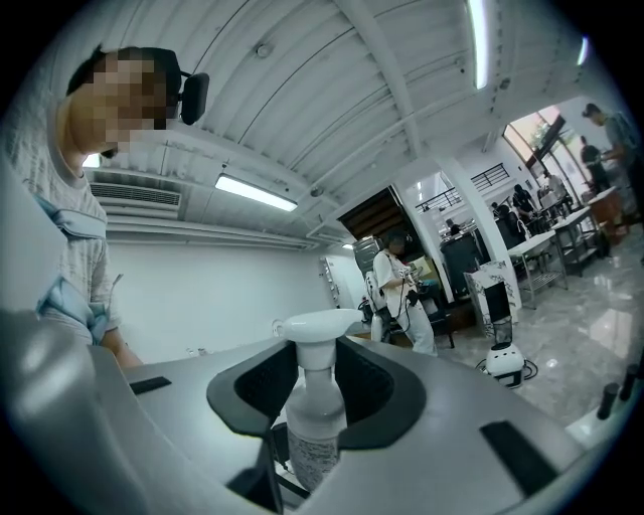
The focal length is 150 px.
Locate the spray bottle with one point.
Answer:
[314, 407]

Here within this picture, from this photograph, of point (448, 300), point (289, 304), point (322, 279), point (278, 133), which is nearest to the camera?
point (278, 133)

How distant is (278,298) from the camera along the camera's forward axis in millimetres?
2947

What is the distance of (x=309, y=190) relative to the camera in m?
2.089

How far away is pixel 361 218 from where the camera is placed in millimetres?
3365

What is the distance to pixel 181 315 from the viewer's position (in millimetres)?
1602

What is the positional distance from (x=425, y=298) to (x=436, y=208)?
8.230 feet

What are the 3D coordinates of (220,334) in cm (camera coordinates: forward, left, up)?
(190.2, 145.4, -109.3)

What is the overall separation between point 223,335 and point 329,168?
2979mm

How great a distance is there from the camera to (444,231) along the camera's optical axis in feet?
9.106

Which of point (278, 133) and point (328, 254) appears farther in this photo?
point (328, 254)

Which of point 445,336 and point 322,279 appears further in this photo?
point 322,279

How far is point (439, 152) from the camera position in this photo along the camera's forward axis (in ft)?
5.774

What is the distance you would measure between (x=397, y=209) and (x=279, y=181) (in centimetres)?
251.1

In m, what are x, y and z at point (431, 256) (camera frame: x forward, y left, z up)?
(2.181, -1.864, 0.068)

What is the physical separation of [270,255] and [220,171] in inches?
78.23

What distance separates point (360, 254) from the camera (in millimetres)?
2911

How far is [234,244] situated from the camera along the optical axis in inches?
100.99
